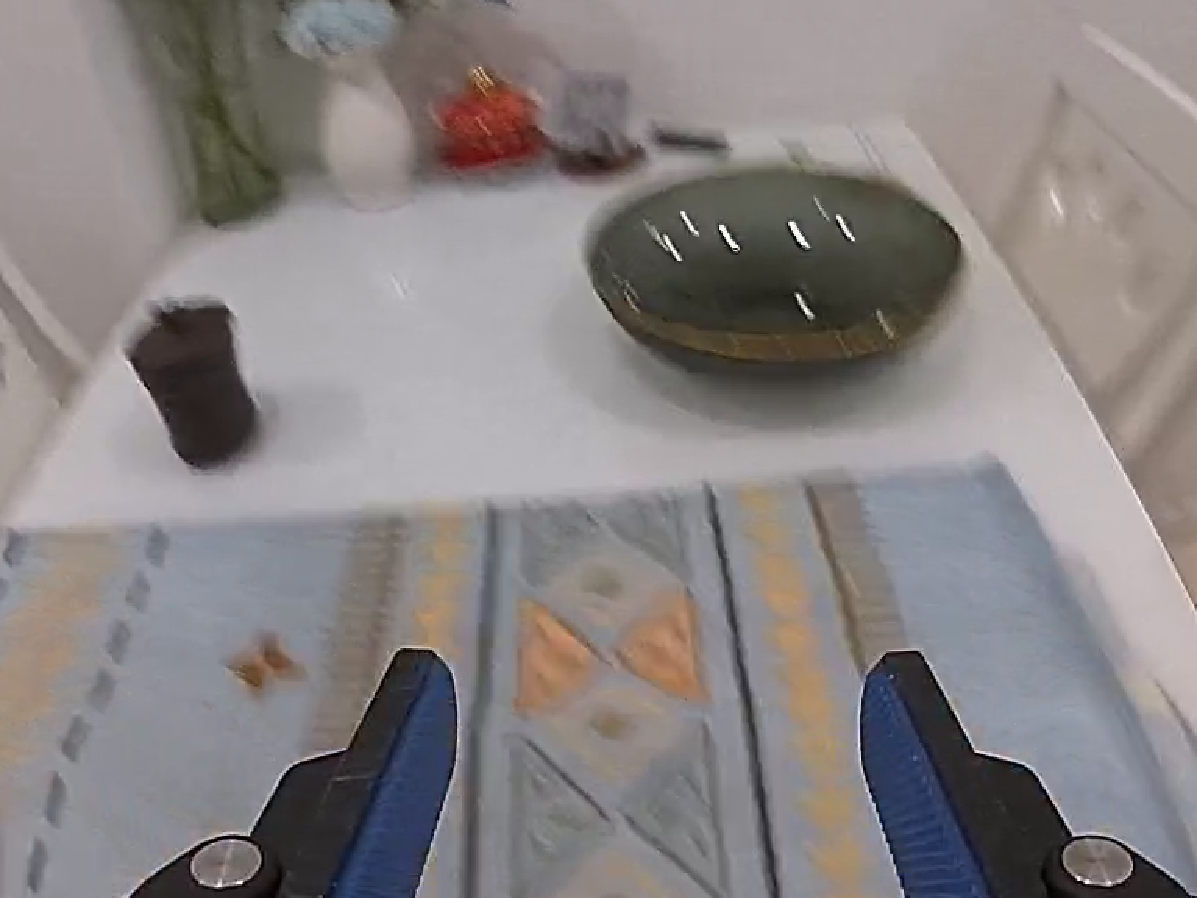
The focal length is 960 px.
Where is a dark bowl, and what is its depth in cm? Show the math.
Pixel: (779, 272)
Edge pixels: (587, 269), (960, 269)
Size in pixels = 960 - 587 = 373 px
Physical size: about 26.9 cm
Distance = focal length * physical size / size in pixels = 960 * 26.9 / 373 = 69.2 cm
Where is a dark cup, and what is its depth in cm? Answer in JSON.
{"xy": [181, 356], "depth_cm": 58.7}
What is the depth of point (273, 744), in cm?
45.9
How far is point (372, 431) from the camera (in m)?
0.67
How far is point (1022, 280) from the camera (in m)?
0.89
